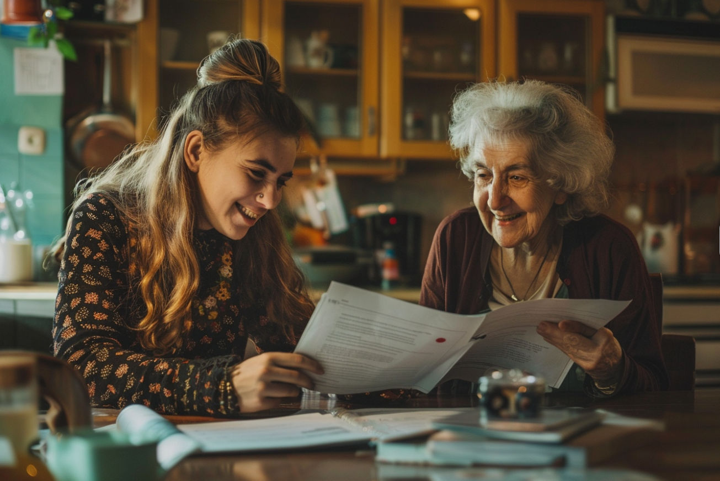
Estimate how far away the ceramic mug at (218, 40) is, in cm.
289.8
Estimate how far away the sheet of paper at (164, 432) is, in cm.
72.0
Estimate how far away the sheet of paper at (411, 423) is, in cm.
87.2
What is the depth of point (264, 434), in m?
0.78
